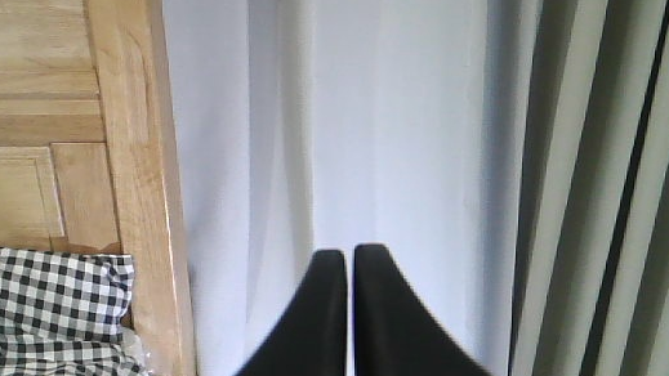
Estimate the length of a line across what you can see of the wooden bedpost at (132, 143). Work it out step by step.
True size ≈ 7.4 cm
Edge pixels: (108, 146), (175, 138)
Size in pixels = √((175 - 108)² + (146 - 138)²) = 67 px
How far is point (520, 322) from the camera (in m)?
1.05
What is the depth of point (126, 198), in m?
0.74
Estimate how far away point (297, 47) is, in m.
0.76
